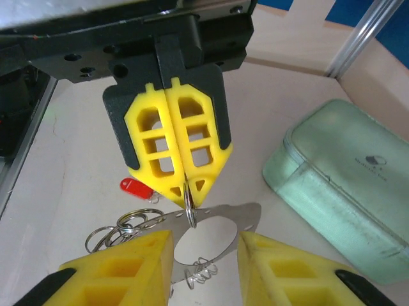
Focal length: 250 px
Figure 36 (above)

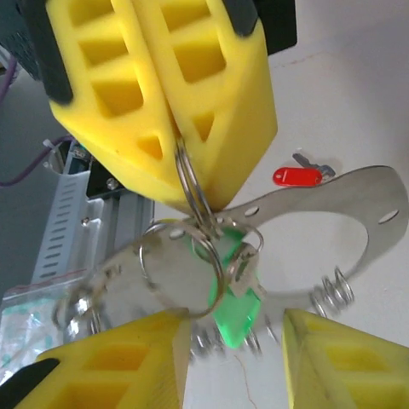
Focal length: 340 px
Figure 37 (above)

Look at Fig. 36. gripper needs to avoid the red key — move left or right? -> Right.
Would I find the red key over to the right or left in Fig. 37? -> Right.
